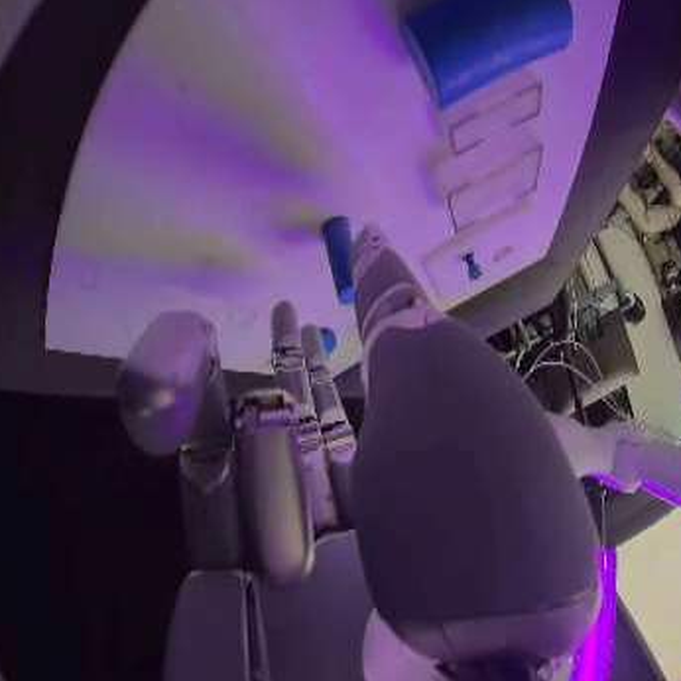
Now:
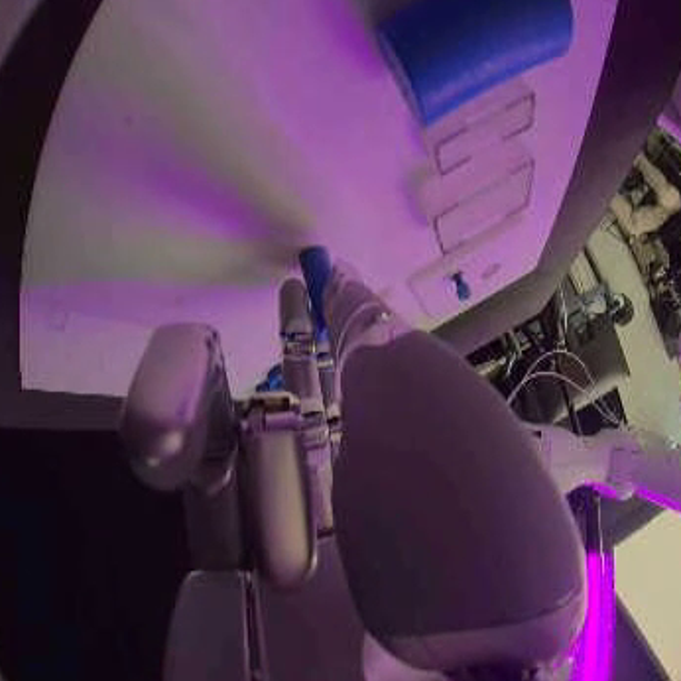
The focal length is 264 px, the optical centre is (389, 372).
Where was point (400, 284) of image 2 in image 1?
[415, 261]
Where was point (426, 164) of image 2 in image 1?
[441, 145]
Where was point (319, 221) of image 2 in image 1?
[343, 195]
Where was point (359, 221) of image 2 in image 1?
[379, 197]
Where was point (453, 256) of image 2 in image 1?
[466, 236]
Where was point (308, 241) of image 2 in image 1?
[332, 212]
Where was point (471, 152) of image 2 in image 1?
[483, 136]
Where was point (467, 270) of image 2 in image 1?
[479, 251]
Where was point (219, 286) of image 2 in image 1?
[246, 254]
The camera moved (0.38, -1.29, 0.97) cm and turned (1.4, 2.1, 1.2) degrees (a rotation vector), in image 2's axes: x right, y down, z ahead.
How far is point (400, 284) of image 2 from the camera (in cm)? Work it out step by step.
In image 1: (415, 261)
Lens distortion: too large to triangulate
Estimated depth ≈ 21.8 cm
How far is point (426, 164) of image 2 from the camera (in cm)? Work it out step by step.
In image 1: (441, 145)
Lens distortion: too large to triangulate
Estimated depth ≈ 12.1 cm
